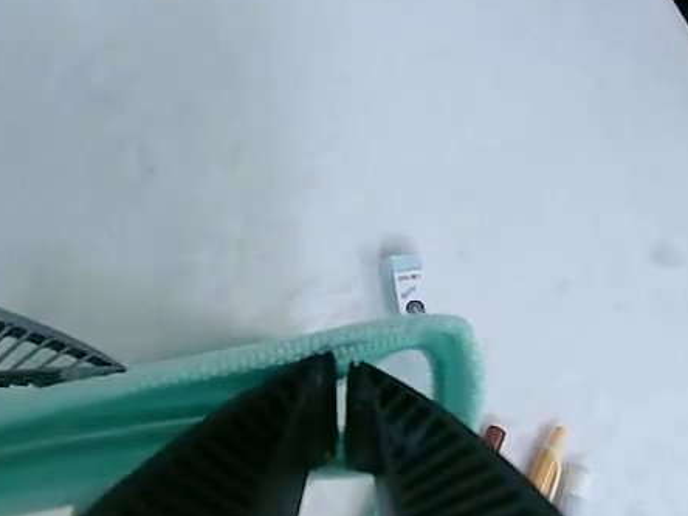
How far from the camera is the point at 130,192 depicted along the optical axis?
0.296m

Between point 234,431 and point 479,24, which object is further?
point 479,24

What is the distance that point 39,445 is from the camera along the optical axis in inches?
5.63

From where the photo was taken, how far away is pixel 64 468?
14.3 centimetres

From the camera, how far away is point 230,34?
31.1 cm

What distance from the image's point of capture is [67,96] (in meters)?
0.294

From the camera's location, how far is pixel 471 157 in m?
0.329

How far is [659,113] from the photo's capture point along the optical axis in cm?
35.1

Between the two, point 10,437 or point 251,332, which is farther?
point 251,332

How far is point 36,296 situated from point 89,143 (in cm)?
6.6

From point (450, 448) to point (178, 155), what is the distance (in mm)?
225

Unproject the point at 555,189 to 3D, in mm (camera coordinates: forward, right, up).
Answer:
(336, 103, 33)

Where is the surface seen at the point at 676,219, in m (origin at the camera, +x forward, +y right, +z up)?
(0.348, 0.168, 0.020)

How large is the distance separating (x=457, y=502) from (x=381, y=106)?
0.250m

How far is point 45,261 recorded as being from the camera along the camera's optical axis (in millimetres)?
286

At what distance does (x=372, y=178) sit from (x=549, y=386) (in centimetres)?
12.8

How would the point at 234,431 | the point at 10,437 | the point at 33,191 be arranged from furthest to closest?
the point at 33,191 → the point at 10,437 → the point at 234,431

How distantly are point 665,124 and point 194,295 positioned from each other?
24.7cm

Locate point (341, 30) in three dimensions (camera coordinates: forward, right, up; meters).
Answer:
(0.322, -0.001, 0.104)

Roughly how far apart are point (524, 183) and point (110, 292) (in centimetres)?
19.4

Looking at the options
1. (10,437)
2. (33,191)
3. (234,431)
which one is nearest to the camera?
(234,431)

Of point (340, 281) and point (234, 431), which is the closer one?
point (234, 431)

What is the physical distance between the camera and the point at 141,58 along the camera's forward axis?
0.301 metres
